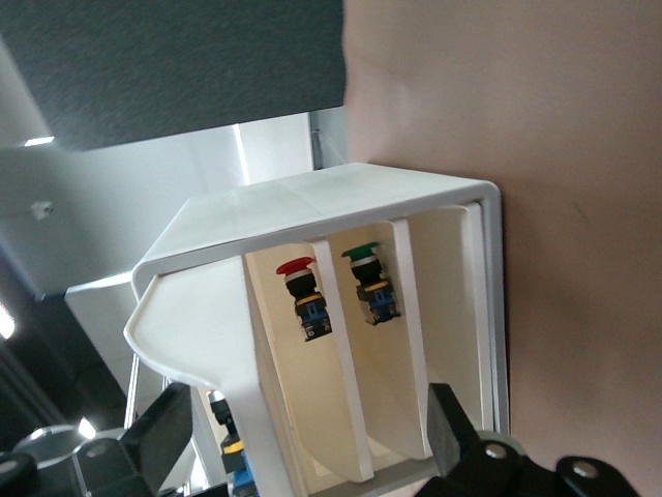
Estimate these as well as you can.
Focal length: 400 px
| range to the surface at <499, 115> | 0.318 m. |
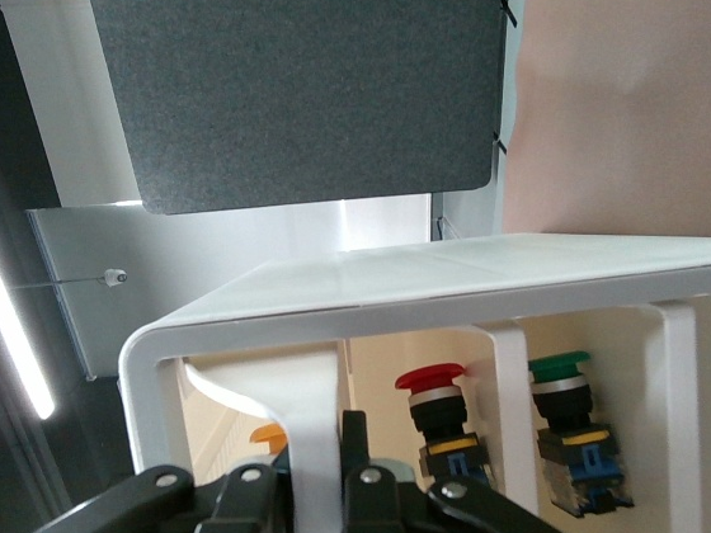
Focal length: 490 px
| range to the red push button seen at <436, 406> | 0.251 m. |
